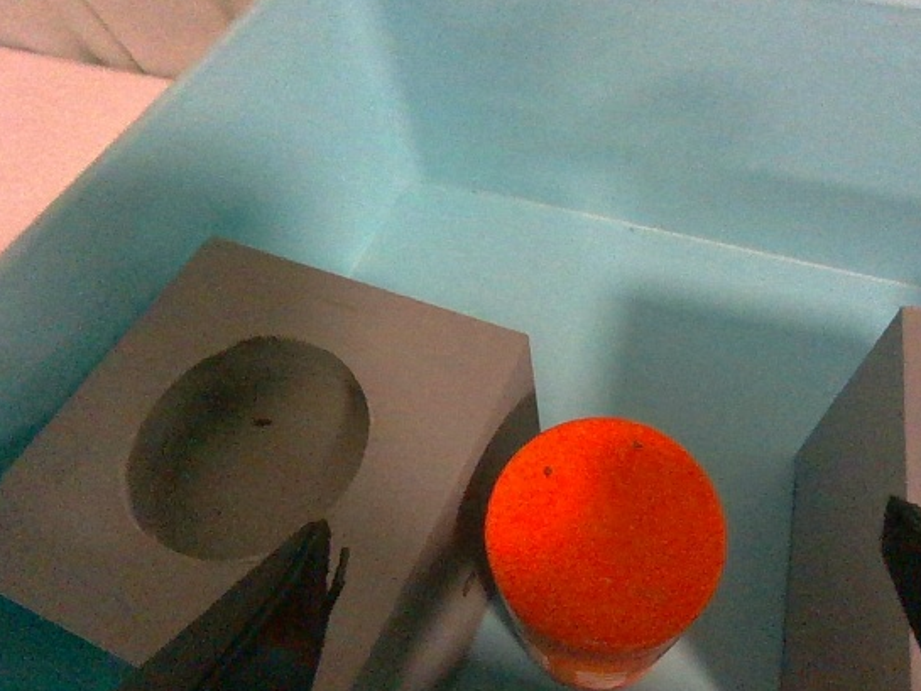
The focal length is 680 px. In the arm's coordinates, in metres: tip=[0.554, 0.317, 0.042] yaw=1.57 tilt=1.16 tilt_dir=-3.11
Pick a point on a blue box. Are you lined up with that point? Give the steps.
Blue box: pixel (695, 176)
Where the gripper would land, going straight down: (576, 587)
Error right in the image ≈ 0.050 m
Error up in the image ≈ 0.169 m
Image right, in the arm's axes = (cos(yaw), sin(yaw)) = (cos(1.57), sin(1.57)) = (0.001, 1.000)
Image up, in the arm's axes = (-sin(yaw), cos(yaw)) = (-1.000, 0.001)
Move = error right * image right + error up * image up = 0.050 * (0.001, 1.000) + 0.169 * (-1.000, 0.001) = (-0.169, 0.050) m
Goal = tip + move = (0.554, 0.317) + (-0.169, 0.050) = (0.385, 0.367) m
Length of the move = sqrt((-0.169)^2 + 0.050^2) = 0.176 m
Lined up (within 0.02 m)? 0.176 >= 0.02, so no
